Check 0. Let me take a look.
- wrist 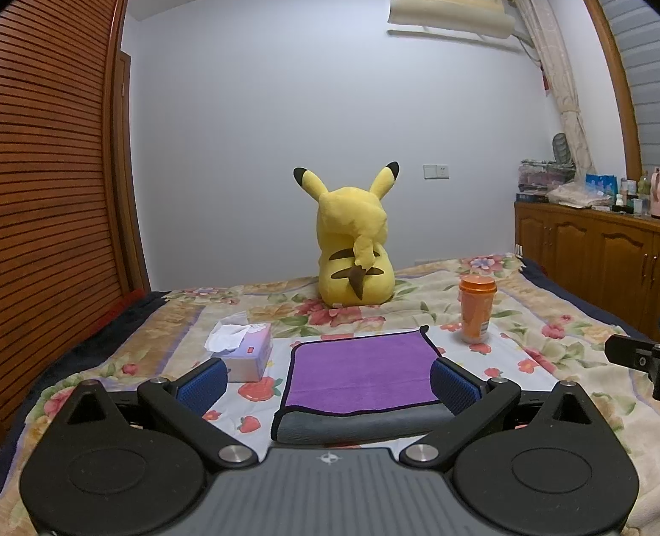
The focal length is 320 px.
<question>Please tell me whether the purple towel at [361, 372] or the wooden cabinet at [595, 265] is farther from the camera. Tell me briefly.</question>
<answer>The wooden cabinet lies farther out.</answer>
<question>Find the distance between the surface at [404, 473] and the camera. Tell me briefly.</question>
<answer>5.1 centimetres, roughly.</answer>
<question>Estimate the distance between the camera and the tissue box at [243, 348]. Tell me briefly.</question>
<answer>About 55.7 centimetres from the camera.</answer>
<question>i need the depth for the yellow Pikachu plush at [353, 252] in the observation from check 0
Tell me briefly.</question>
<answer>Around 92.7 centimetres.</answer>
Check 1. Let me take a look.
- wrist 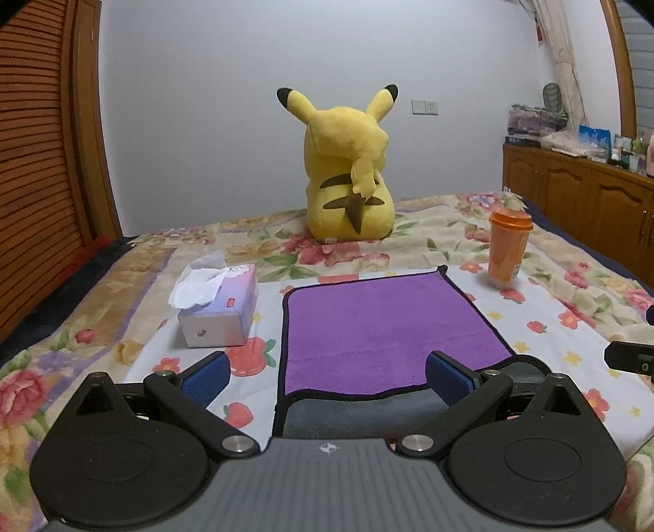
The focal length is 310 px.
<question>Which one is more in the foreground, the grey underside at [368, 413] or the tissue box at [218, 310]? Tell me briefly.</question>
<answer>The grey underside is the nearer one.</answer>
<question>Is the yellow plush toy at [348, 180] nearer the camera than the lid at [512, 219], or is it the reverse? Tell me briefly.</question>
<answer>The lid, I think.</answer>
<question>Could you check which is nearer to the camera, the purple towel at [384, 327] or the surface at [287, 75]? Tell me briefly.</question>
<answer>The purple towel at [384, 327] is in front.</answer>
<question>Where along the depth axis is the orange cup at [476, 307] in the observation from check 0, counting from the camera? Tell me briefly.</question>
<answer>Approximately 59.0 centimetres.</answer>
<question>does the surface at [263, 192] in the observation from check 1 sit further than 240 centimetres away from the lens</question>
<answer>no</answer>
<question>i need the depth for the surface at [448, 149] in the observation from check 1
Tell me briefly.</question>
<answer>Estimated at 166.7 centimetres.</answer>
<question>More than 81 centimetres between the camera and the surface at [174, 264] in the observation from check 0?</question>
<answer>yes</answer>
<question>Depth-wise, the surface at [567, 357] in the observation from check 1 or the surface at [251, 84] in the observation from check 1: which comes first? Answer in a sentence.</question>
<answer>The surface at [567, 357] in the observation from check 1 is the nearer one.</answer>
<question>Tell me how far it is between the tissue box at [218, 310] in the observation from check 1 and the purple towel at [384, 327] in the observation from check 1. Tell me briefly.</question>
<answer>The distance is about 22.5 centimetres.</answer>
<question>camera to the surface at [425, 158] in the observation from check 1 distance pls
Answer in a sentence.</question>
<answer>The camera is 168.9 centimetres from the surface at [425, 158] in the observation from check 1.</answer>
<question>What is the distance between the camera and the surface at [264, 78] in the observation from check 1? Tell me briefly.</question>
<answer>It's 137.5 centimetres away.</answer>
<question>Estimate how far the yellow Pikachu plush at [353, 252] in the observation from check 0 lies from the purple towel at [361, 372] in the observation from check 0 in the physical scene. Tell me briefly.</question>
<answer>Estimated: 44.3 centimetres.</answer>
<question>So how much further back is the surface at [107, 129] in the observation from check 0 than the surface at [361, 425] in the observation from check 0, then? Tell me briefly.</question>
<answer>My estimate is 42.4 centimetres.</answer>
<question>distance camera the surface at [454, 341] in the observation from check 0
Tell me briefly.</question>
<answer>63.3 centimetres, roughly.</answer>
